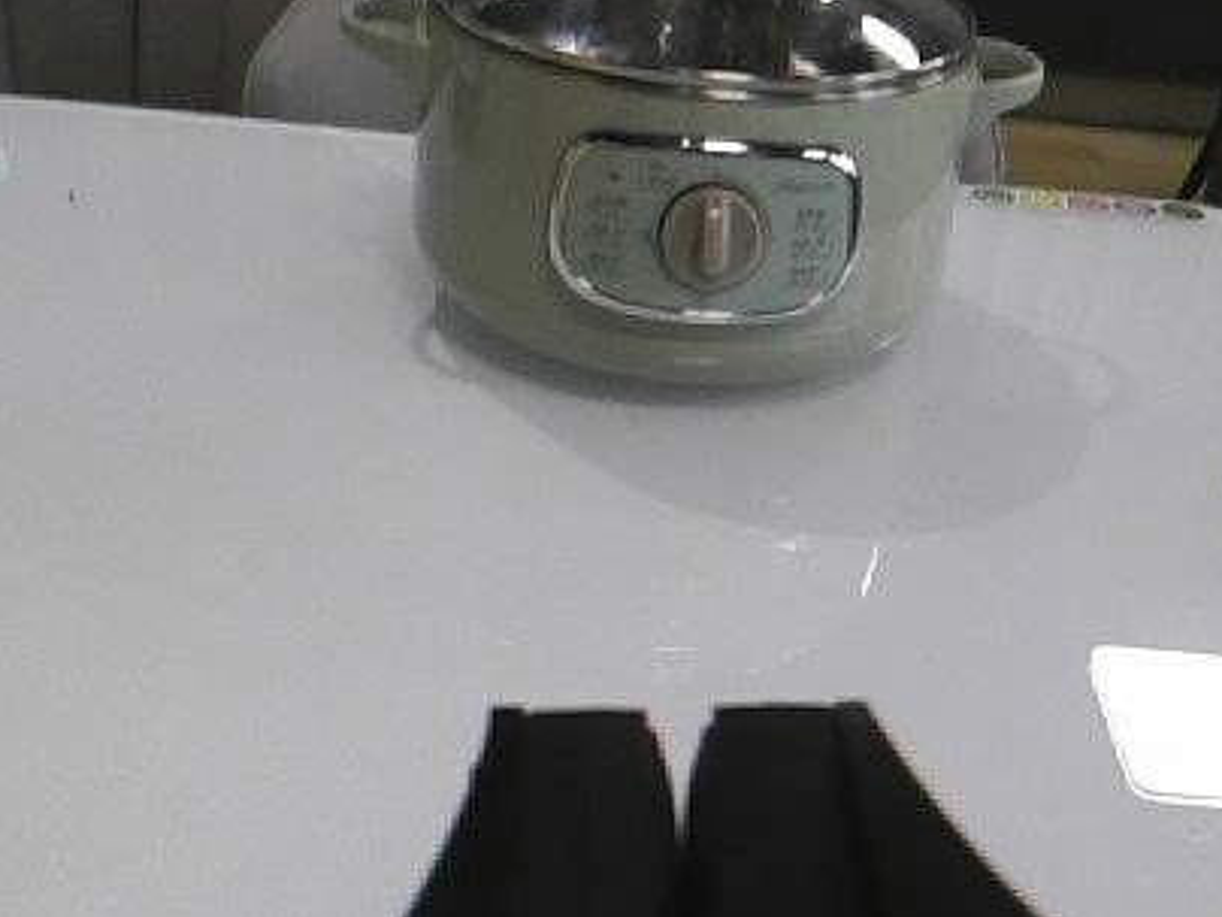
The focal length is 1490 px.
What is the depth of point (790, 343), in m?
0.601
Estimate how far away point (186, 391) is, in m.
0.600
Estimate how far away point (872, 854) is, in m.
0.097
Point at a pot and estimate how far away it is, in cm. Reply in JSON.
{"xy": [697, 116], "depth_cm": 55.2}
